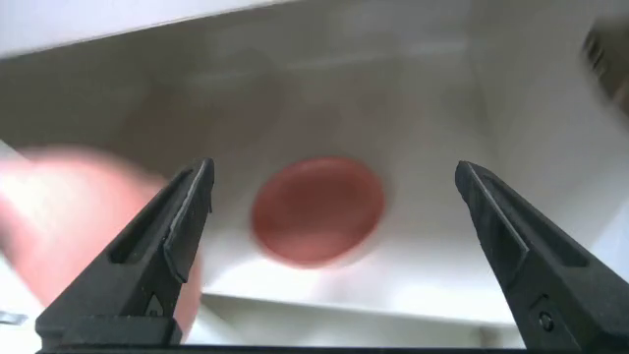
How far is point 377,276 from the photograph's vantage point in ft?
1.200

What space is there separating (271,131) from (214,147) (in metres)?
0.108

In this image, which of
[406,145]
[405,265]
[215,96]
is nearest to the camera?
[405,265]

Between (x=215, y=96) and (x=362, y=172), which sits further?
(x=215, y=96)

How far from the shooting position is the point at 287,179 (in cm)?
45.8

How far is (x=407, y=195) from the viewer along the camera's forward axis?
441 mm

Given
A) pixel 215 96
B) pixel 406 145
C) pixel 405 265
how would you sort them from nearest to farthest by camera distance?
pixel 405 265 < pixel 406 145 < pixel 215 96

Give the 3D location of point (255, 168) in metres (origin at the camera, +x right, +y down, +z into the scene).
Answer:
(-0.095, -0.014, 0.542)

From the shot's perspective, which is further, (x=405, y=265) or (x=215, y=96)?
(x=215, y=96)

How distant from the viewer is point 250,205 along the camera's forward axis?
19.08 inches

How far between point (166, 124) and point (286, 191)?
1.187ft

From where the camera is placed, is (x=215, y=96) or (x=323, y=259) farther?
(x=215, y=96)

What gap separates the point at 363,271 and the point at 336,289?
0.037m

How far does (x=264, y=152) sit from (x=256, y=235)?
0.186 metres

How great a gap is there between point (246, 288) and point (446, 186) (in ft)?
0.962

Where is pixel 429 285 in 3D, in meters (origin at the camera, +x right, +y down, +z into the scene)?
(0.127, 0.117, 0.347)

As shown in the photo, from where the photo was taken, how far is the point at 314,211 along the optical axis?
42.7cm

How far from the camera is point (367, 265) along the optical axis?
0.379 meters

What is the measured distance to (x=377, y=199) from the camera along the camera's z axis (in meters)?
0.408

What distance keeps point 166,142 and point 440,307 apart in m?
0.543

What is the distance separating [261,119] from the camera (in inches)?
24.71

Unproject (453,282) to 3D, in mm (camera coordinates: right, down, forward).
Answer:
(152, 113, 345)

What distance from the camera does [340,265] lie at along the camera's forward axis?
14.88 inches
